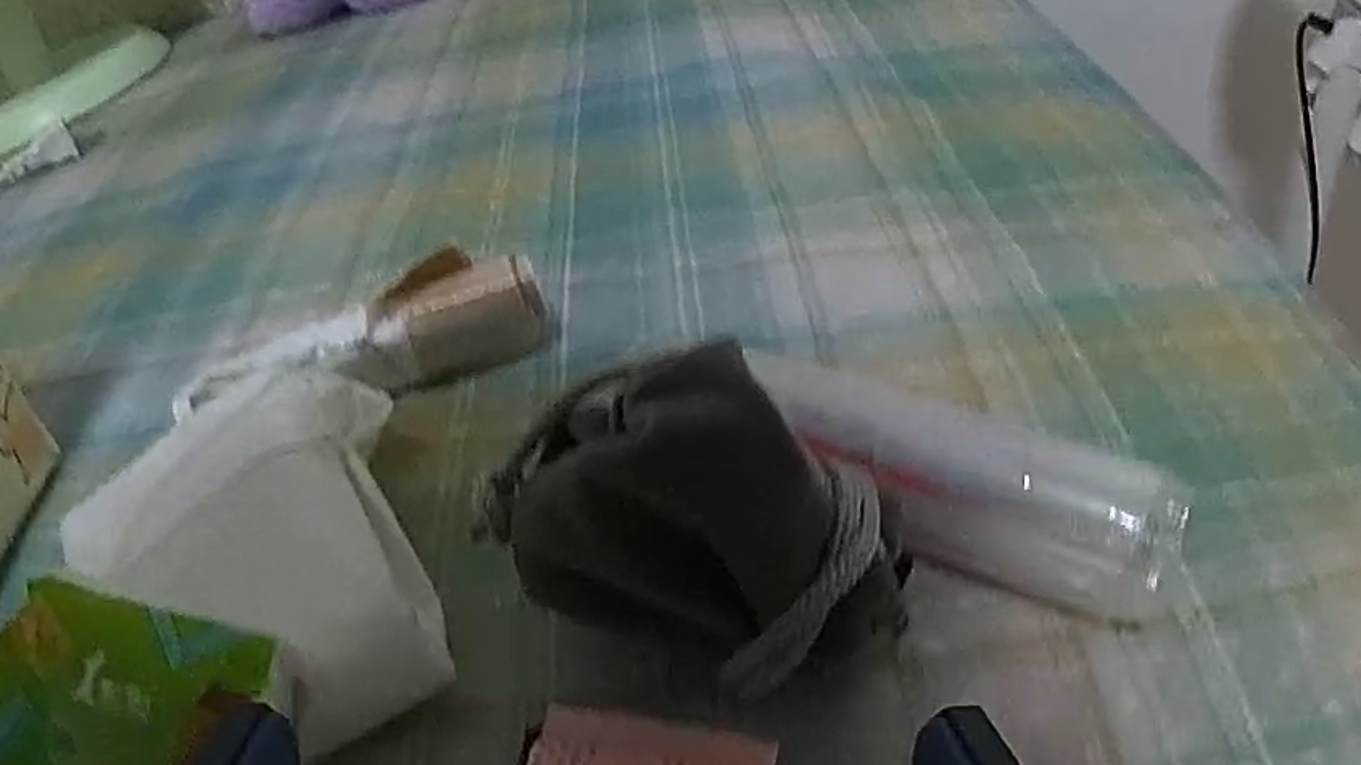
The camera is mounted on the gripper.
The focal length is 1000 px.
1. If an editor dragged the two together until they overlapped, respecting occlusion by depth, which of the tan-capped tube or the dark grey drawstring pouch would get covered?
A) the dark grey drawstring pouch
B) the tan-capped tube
B)
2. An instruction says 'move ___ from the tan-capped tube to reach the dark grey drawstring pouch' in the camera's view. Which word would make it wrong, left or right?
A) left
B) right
A)
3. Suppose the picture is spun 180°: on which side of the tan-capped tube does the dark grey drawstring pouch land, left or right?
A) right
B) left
B)
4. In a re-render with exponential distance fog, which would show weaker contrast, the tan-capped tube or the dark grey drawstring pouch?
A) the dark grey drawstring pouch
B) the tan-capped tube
B)
